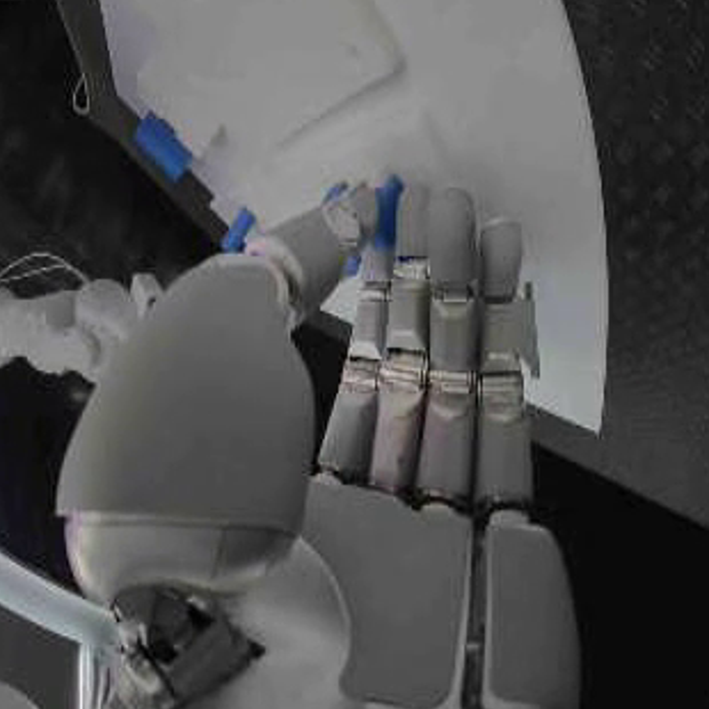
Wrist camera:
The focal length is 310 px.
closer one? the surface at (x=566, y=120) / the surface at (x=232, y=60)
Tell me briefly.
The surface at (x=566, y=120), by the look of it.
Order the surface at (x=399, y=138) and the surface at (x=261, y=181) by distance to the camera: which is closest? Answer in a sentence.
That's the surface at (x=399, y=138).
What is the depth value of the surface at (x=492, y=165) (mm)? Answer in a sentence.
I'd estimate 98 mm.
